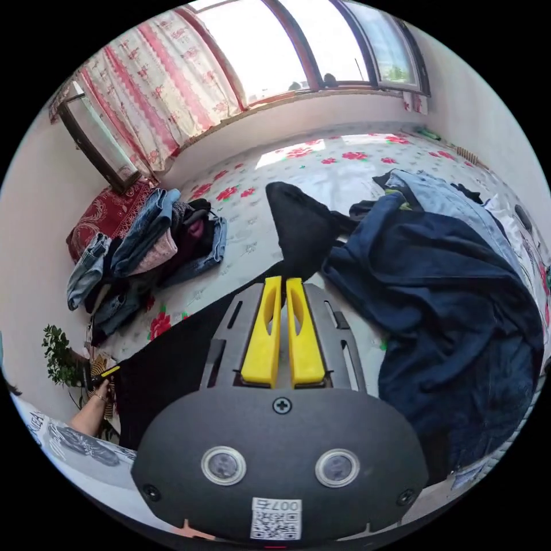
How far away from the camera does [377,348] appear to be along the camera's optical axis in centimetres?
25.6

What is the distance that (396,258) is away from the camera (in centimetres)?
28.2

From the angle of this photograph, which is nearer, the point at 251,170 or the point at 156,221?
the point at 156,221

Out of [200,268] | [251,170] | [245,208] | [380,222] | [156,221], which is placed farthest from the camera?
[251,170]

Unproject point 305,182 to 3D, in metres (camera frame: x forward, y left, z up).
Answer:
(0.602, -0.118, 0.417)

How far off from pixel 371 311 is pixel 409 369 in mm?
136

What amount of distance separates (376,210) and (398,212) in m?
0.062

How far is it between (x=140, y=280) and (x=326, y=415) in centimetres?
63.2

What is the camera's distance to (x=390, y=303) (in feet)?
0.888

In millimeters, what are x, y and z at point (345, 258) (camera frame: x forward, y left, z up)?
(331, -147, 50)

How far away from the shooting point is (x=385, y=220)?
0.292 m

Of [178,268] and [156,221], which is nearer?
[156,221]

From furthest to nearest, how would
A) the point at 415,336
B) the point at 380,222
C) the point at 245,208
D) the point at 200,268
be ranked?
the point at 245,208
the point at 200,268
the point at 380,222
the point at 415,336

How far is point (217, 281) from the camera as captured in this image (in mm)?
480

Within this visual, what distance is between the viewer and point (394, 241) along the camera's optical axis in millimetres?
292

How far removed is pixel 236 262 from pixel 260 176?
1.940 feet

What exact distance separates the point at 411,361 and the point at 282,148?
134.0 cm

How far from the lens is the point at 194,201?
2.360 feet

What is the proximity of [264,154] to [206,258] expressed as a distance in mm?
998

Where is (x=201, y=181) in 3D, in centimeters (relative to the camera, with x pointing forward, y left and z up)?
(113.8, 65.3, 86.3)

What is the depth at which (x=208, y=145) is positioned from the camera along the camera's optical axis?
3.204ft

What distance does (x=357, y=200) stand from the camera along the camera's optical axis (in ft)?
1.503
